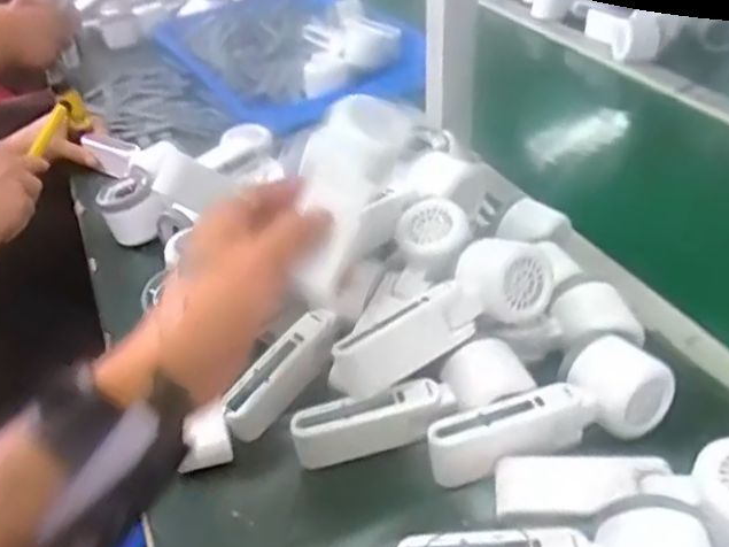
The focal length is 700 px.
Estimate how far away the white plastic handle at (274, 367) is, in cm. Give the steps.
Endpoints: (335, 314), (229, 430)
Physical span: about 11.6 cm
Span in pixels = sqrt((335 - 229)^2 + (430 - 314)^2) = 157 px
Depth = focal length * physical span / span in pixels = 700 * 11.6 / 157 = 51.7 cm
